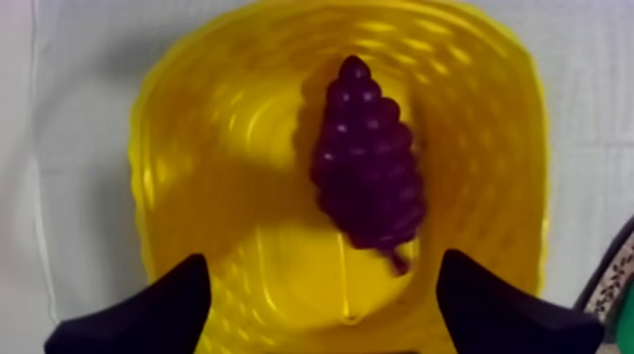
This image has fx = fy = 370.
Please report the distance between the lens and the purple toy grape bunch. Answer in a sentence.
The purple toy grape bunch has a depth from the camera of 8.7 in.

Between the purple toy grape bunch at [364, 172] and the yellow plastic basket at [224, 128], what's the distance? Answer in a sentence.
The vector from the purple toy grape bunch at [364, 172] to the yellow plastic basket at [224, 128] has a length of 3.8 in.

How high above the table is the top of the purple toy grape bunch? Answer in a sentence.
The top of the purple toy grape bunch is 1.6 in above the table.

